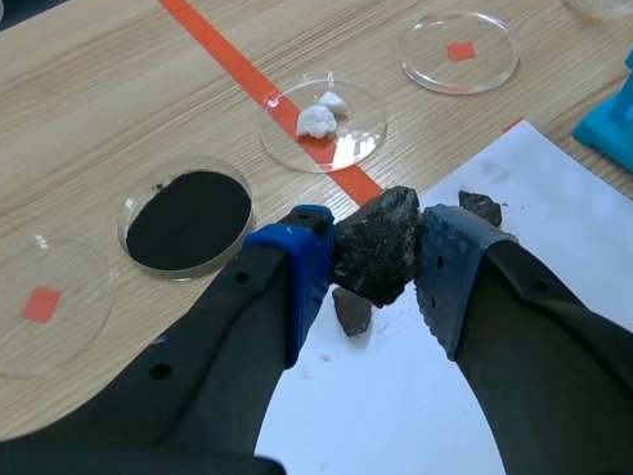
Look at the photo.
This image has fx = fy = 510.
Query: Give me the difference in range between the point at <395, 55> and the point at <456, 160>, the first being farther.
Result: approx. 2.3 inches
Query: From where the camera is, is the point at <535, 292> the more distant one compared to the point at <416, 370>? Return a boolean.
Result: false
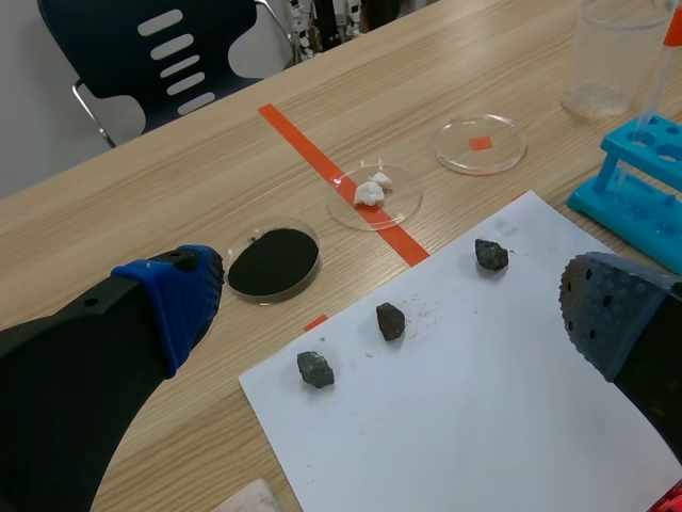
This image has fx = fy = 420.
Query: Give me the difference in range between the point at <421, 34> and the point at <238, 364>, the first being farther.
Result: approx. 10.6 inches
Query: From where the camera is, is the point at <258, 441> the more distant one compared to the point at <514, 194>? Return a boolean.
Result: false
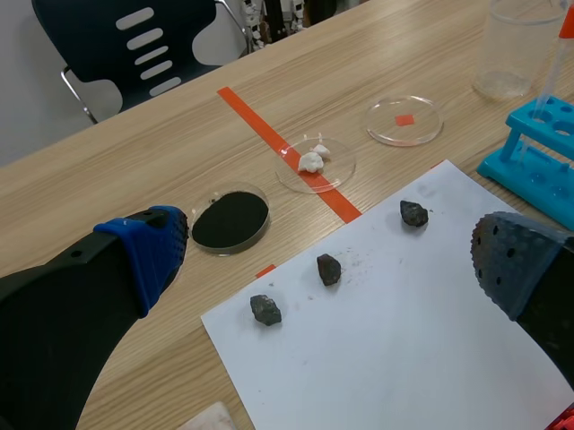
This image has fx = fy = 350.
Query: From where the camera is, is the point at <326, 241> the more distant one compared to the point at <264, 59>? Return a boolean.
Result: false
